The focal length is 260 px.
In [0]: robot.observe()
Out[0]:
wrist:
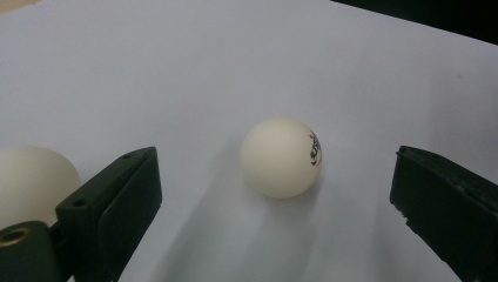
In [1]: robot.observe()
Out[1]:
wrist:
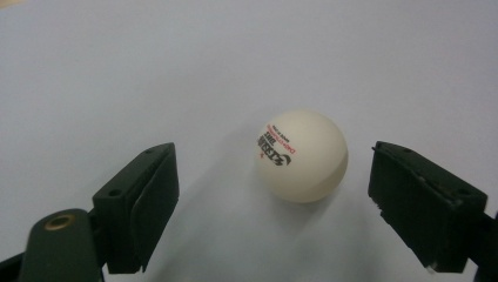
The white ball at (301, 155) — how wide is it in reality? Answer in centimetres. 3.6
